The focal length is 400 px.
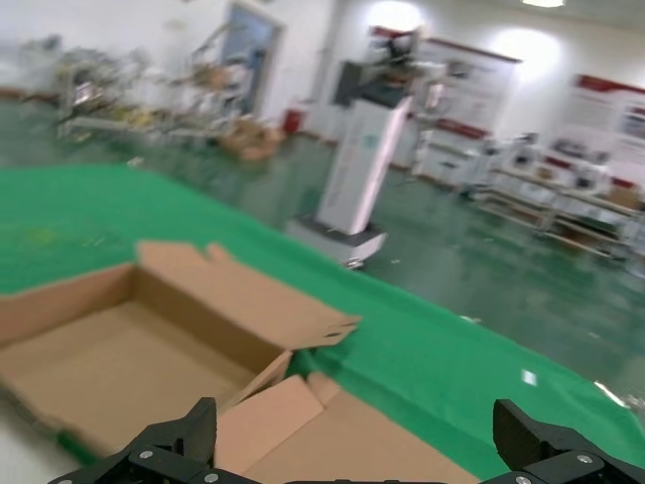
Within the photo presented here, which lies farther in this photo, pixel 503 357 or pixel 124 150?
pixel 124 150

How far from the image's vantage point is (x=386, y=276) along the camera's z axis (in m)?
2.916

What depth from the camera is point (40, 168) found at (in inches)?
33.24

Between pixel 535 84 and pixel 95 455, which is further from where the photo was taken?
pixel 535 84

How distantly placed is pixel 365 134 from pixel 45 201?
78.66 inches

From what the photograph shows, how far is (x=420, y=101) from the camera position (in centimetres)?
261.1

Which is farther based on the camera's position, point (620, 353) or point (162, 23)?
point (162, 23)

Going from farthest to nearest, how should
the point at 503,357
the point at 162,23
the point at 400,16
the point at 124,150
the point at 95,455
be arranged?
the point at 400,16 → the point at 162,23 → the point at 124,150 → the point at 503,357 → the point at 95,455

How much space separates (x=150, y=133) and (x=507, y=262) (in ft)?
13.856

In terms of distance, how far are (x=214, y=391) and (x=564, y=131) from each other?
21.599ft

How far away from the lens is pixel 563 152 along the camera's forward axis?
5705 millimetres

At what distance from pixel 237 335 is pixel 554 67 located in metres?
6.622

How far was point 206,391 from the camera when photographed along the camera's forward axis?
42.1 centimetres

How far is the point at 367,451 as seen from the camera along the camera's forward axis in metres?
0.398

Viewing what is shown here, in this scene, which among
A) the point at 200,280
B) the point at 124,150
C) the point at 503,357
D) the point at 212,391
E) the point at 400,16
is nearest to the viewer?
the point at 212,391

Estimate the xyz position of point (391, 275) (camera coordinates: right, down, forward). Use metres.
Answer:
(0.500, 0.234, 2.961)

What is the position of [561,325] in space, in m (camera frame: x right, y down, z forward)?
(1.829, 0.622, 3.018)

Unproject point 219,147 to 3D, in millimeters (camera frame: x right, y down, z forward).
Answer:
(-1395, -1280, 5217)

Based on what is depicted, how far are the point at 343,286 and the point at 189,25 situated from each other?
221.27 inches

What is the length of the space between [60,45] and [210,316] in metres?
5.064

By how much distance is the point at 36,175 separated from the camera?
80.4 centimetres

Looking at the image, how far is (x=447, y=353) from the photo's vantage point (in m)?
0.632

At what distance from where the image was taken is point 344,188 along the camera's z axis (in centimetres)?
258.0
